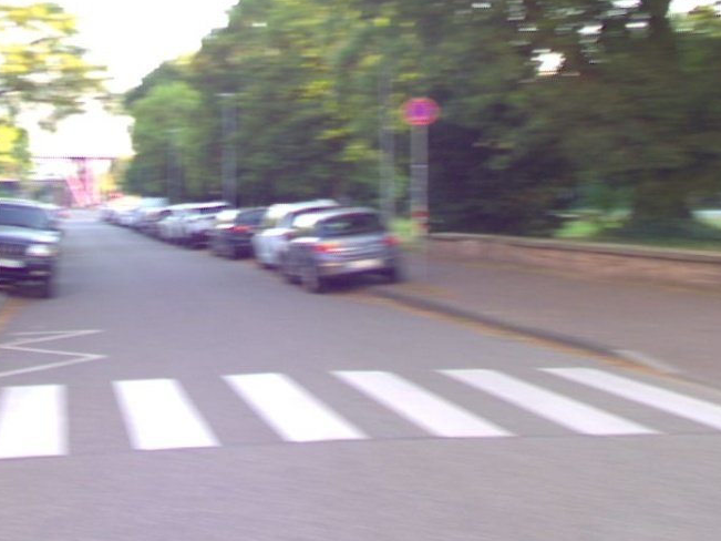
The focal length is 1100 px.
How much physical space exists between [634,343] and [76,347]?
5969 millimetres

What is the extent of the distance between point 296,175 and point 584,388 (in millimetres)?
40678

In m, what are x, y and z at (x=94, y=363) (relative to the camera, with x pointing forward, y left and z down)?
(11.13, 2.71, 0.94)

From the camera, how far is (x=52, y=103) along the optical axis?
37.5m

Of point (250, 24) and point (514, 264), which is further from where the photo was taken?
point (250, 24)

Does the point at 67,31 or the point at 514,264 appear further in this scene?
the point at 67,31

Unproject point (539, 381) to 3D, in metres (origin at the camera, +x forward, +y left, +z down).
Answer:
(10.04, -1.48, 0.91)

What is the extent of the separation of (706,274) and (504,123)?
1384 cm

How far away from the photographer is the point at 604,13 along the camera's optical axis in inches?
972

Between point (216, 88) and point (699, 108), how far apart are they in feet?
137

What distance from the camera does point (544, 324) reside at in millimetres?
14191

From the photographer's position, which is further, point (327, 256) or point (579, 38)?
point (579, 38)

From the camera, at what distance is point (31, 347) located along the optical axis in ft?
40.8

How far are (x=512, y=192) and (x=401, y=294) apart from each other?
12.0m

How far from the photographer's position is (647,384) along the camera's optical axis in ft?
33.4

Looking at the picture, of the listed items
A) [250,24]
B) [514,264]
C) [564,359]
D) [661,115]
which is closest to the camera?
[564,359]

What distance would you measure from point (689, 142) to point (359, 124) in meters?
21.1

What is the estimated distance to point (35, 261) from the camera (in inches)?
739

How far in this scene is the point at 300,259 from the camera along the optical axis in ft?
66.7

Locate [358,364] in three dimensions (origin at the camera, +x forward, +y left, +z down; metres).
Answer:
(10.88, 0.06, 0.87)

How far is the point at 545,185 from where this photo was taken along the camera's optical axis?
105ft

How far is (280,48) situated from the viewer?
157 ft

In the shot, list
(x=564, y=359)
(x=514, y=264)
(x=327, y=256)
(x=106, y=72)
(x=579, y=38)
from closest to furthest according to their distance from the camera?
(x=564, y=359), (x=327, y=256), (x=514, y=264), (x=579, y=38), (x=106, y=72)
